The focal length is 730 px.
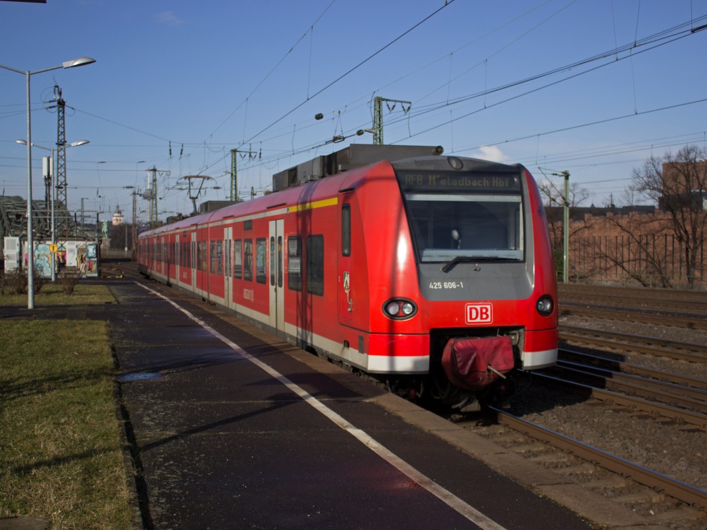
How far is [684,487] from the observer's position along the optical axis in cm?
599

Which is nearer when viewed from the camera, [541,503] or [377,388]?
[541,503]

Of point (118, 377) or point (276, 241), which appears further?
point (276, 241)

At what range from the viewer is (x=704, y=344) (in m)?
15.0

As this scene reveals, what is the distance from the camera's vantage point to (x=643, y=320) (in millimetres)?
19377

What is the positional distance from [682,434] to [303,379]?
4.69m

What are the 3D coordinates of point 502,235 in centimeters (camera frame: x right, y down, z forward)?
(181, -36, 886)

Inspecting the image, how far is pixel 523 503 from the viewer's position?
17.1 feet

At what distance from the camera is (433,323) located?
26.9ft

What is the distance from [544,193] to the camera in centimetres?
5394

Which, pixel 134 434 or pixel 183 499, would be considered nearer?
pixel 183 499

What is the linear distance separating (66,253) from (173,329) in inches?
1222

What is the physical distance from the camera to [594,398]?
34.5 feet

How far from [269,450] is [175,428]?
1258 mm

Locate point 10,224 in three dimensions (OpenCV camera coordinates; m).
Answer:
(-33.17, -3.94, 70.61)

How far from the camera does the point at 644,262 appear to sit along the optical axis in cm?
4523

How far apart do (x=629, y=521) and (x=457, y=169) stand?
490cm

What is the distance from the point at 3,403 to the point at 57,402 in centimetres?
58

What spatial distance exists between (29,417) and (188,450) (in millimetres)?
2109

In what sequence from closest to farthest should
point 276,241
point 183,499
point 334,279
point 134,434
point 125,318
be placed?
point 183,499 < point 134,434 < point 334,279 < point 276,241 < point 125,318

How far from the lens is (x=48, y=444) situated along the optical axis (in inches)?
252

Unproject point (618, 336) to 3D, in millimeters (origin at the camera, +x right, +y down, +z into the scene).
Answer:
(5706, 1548, 15755)

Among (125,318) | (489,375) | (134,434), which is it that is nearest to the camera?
(134,434)
